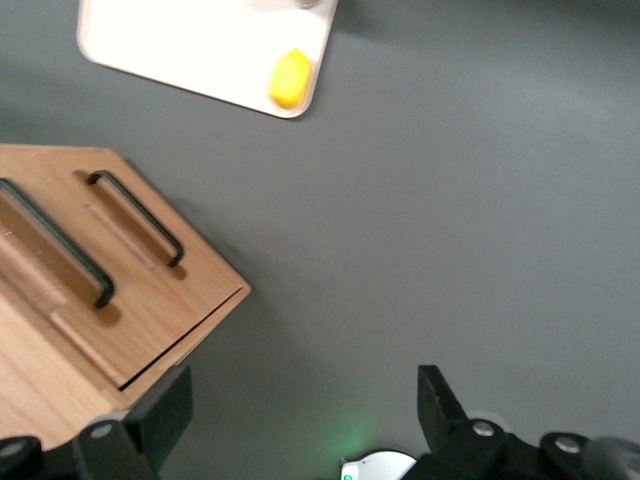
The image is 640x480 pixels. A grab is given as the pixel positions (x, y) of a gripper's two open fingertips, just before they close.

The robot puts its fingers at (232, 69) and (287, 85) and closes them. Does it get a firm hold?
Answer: No

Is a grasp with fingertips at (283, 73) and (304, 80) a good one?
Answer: No

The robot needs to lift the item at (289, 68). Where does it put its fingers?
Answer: [[263, 76], [321, 85]]

